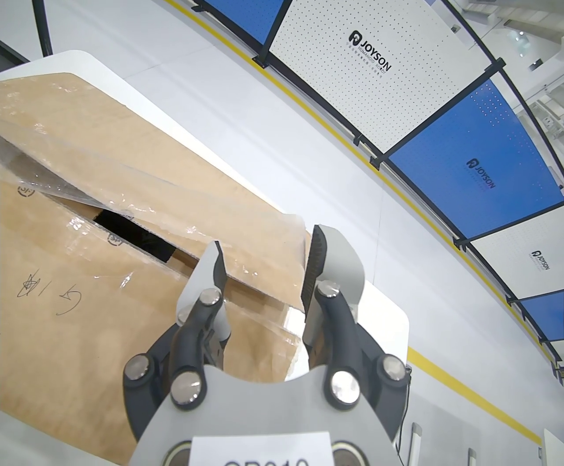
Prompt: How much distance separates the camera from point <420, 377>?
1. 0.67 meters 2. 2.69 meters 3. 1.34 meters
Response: 3

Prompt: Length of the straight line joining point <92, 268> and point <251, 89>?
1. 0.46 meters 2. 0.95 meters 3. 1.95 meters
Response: 3

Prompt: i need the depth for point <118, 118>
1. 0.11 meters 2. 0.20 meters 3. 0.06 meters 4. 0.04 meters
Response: 2

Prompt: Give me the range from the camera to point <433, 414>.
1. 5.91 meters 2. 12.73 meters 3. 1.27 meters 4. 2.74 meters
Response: 3

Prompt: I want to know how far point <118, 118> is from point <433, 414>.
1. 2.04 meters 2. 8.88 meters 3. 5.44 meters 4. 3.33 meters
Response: 1

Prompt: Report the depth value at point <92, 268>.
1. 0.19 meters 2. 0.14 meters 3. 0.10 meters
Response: 2

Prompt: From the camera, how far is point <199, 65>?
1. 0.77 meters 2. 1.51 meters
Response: 2

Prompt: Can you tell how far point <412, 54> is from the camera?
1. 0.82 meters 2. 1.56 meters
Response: 2

